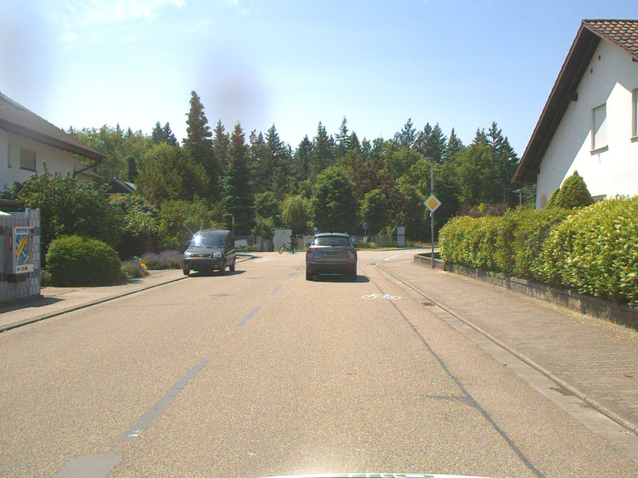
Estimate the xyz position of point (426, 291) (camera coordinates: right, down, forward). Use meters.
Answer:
(2.91, 1.35, 17.33)

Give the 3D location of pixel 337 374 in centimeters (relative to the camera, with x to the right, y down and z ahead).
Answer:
(21, 144, 719)

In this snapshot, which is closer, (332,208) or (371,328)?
(371,328)

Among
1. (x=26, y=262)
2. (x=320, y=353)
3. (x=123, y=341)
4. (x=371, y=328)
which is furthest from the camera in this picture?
(x=26, y=262)

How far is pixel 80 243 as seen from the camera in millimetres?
20483

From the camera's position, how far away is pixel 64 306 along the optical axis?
14.7 m

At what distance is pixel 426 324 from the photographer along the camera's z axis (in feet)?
37.3

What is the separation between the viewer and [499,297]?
15.2 m

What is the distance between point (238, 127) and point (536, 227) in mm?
61311

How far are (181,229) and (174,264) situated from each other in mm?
5217

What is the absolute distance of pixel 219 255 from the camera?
26.0 m

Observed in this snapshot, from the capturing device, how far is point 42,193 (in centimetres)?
2241

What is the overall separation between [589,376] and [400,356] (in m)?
2.35

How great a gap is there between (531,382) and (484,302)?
7.51 m

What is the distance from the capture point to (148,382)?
22.4 feet

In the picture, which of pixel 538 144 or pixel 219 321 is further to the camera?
pixel 538 144

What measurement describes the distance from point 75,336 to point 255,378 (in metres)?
4.58

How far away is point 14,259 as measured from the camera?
49.0 feet

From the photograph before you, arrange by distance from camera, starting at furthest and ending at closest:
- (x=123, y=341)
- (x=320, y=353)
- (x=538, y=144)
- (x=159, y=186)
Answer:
(x=159, y=186)
(x=538, y=144)
(x=123, y=341)
(x=320, y=353)

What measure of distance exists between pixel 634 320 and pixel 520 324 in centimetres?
180

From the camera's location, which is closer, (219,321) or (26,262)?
(219,321)

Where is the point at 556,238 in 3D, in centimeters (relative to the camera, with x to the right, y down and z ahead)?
(464, -2, 1237)

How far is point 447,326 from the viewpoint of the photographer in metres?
10.9
